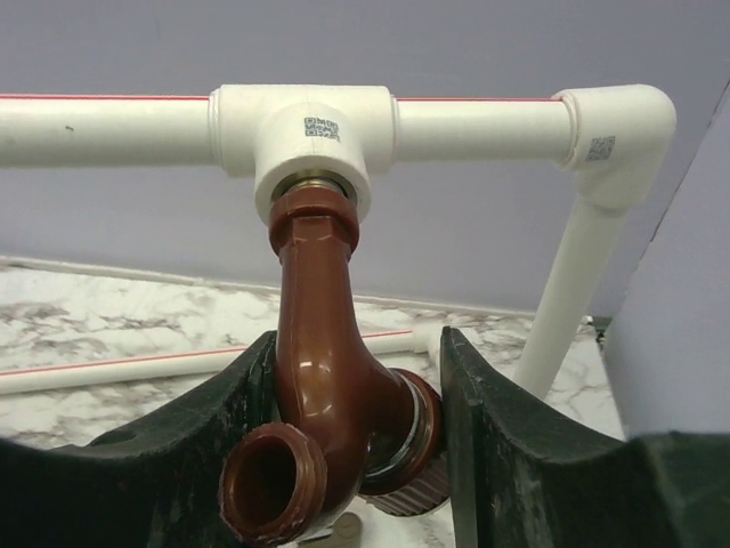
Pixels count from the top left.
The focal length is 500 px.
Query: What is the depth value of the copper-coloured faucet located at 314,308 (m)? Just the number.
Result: 0.121
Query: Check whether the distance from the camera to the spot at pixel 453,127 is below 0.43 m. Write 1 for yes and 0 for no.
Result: 1
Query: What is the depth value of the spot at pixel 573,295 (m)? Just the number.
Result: 0.282
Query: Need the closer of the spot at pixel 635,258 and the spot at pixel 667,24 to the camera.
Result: spot at pixel 667,24
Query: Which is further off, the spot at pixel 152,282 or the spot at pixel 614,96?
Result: spot at pixel 152,282
